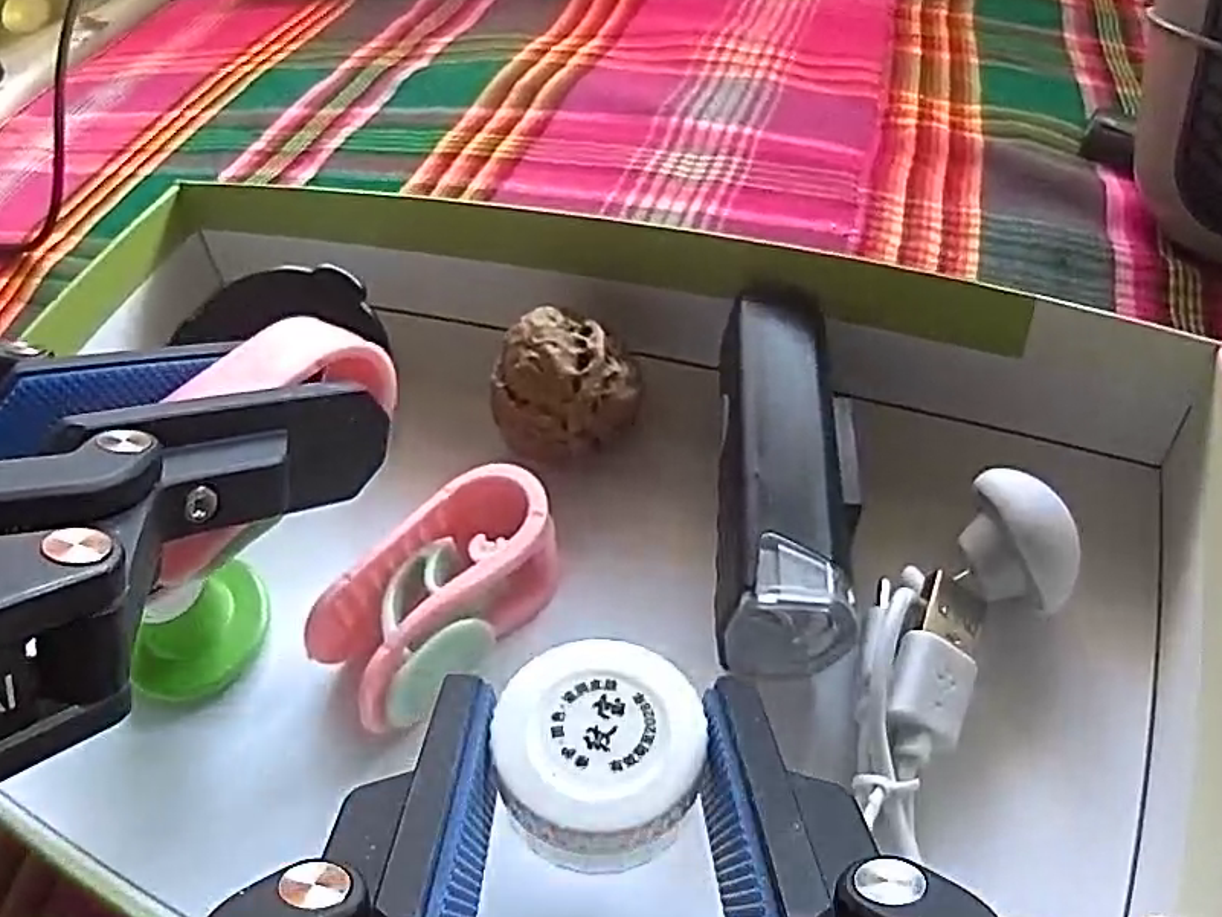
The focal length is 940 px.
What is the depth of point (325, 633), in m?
0.154
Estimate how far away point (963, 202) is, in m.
0.232
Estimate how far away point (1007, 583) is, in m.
0.143
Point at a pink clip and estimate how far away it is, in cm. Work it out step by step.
Pixel: (463, 572)
Opposite edges: (365, 662), (546, 501)
Apparent size = √((546 - 365)² + (662 - 501)²) = 242 px
Actual size ≈ 4.0 cm
Distance = focal length × actual size / apparent size = 940 × 4.0 / 242 = 15.5 cm
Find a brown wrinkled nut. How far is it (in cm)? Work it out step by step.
Pixel: (565, 386)
Opposite edges: (505, 441), (611, 335)
Apparent size = √((611 - 505)² + (441 - 335)²) = 150 px
Actual size ≈ 2.8 cm
Distance = focal length × actual size / apparent size = 940 × 2.8 / 150 = 17.5 cm
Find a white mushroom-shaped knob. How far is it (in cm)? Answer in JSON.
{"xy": [1022, 537], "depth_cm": 13.8}
